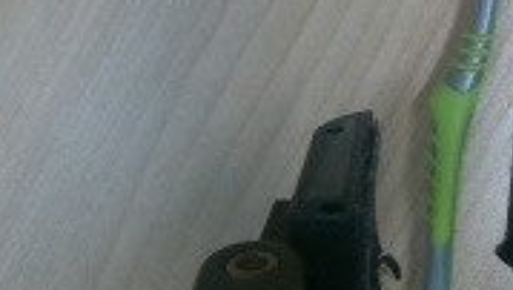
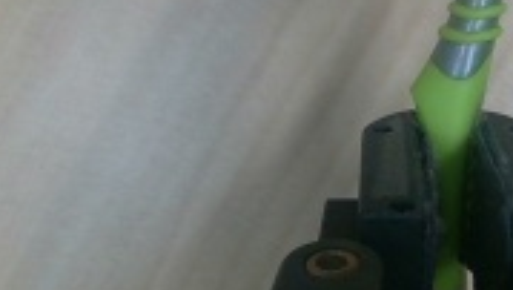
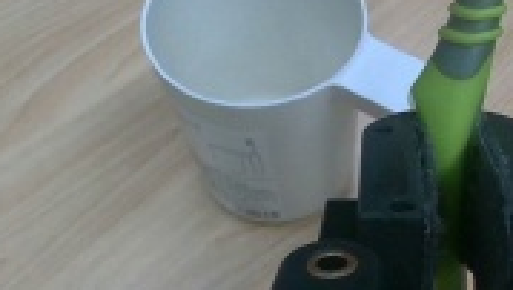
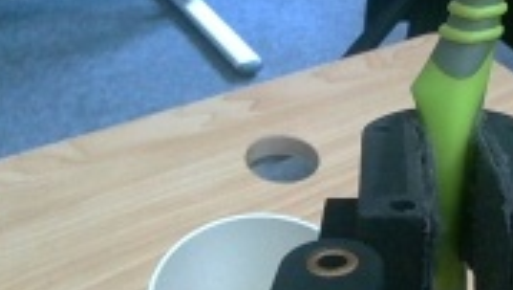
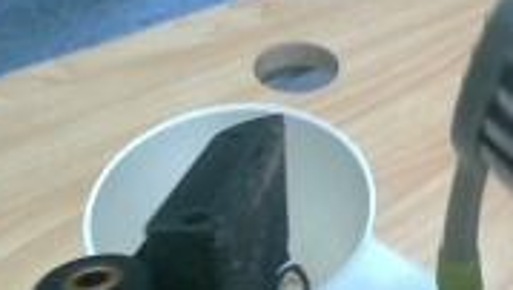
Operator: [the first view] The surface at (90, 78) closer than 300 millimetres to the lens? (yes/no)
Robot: yes
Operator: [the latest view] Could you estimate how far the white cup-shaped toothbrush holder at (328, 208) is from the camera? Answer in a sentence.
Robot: From the look of it, the white cup-shaped toothbrush holder at (328, 208) is 199 millimetres from the camera.
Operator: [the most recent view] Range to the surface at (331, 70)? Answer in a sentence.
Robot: The distance from the camera to the surface at (331, 70) is 381 millimetres.
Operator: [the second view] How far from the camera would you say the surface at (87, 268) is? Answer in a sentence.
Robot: The range from the camera to the surface at (87, 268) is 165 millimetres.
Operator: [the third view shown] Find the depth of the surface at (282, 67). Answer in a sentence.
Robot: Along the camera's viewing axis, the surface at (282, 67) is 281 millimetres out.
